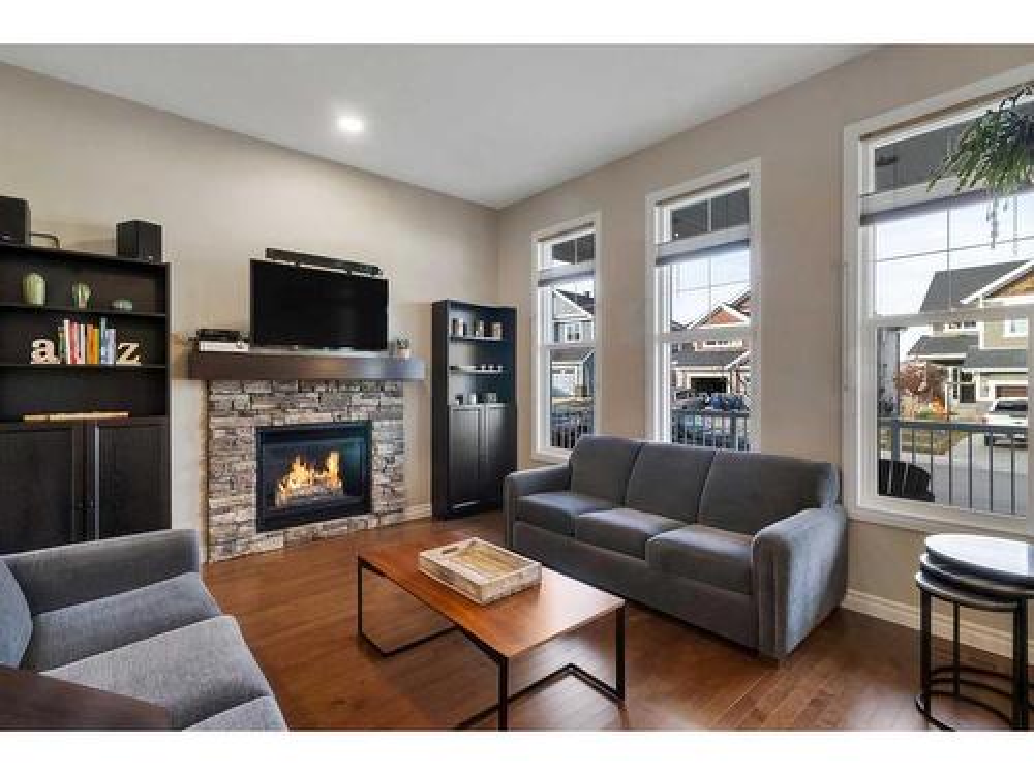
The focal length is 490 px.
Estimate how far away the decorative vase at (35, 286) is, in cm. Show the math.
Edge pixels: (34, 271), (34, 305)
Actual span ≈ 18.3 cm
Span in pixels = 305 - 271 = 34 px
Distance = focal length * actual span / span in pixels = 490 * 18.3 / 34 = 263.7 cm
